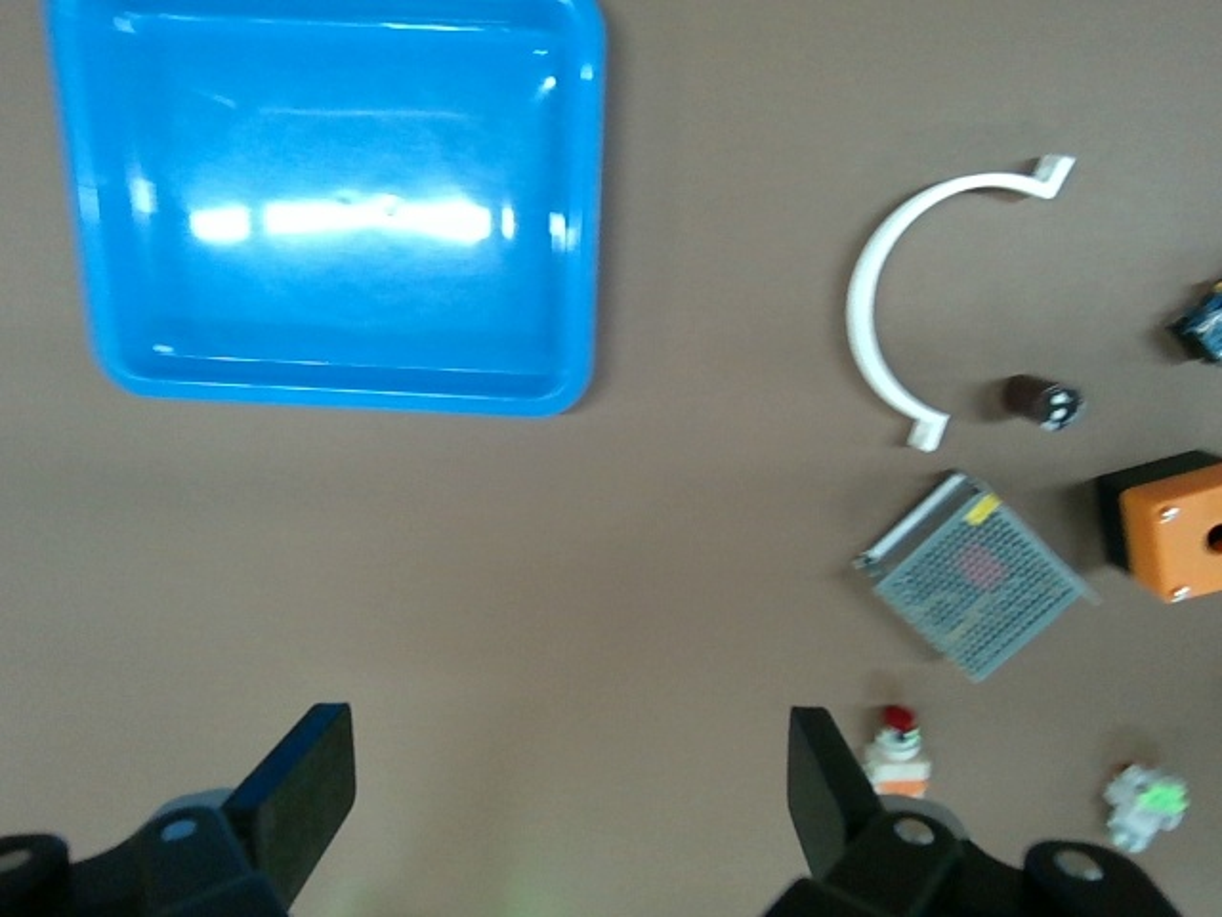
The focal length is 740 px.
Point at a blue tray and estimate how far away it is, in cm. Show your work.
Location: (337, 195)
Edge pixels: (77, 207), (596, 207)
Size in the image = 596 − 77 = 519 px
Real size ≈ 33.0 cm
Distance from the camera = focal length × real size / size in the image = 740 × 33.0 / 519 = 47.1 cm
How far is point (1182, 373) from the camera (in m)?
0.501
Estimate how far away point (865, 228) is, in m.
0.483
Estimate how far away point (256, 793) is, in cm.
11.6
